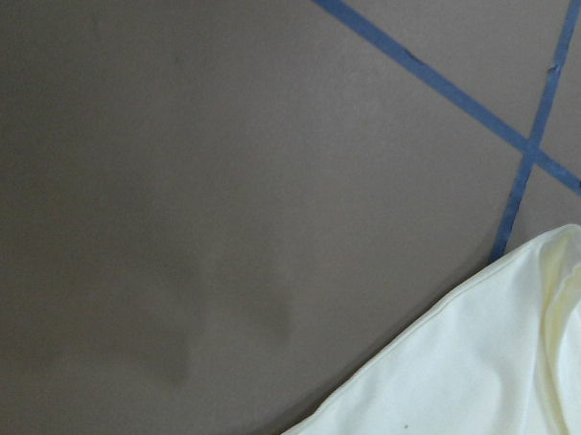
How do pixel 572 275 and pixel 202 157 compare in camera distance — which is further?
pixel 572 275

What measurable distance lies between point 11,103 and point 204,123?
72mm

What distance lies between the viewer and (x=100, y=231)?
177 millimetres

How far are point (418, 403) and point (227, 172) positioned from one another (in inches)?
5.97

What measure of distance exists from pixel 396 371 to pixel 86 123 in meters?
0.182

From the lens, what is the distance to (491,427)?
0.247m

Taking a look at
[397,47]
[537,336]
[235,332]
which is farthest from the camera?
[537,336]

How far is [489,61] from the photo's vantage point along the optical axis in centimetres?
26.1

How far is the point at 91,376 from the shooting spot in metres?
0.174

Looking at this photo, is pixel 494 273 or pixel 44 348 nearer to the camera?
pixel 44 348

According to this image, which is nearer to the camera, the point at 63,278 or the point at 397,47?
the point at 63,278

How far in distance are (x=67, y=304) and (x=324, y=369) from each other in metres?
0.117

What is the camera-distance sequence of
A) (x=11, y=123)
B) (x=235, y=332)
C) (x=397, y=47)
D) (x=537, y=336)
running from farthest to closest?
(x=537, y=336) → (x=397, y=47) → (x=235, y=332) → (x=11, y=123)

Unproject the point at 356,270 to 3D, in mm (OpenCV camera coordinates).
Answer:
(33, 26, 221)

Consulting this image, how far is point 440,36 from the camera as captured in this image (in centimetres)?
24.7

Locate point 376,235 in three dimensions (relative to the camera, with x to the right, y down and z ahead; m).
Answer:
(0.043, 0.009, 0.226)

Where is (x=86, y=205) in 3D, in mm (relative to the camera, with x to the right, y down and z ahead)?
(-80, -5, 176)

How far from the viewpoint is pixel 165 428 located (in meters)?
0.184

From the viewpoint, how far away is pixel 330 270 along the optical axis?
0.215 metres

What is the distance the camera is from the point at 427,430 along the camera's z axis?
0.751 ft

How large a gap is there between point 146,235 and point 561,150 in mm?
255

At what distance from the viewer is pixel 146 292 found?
183 mm

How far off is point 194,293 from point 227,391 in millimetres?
46
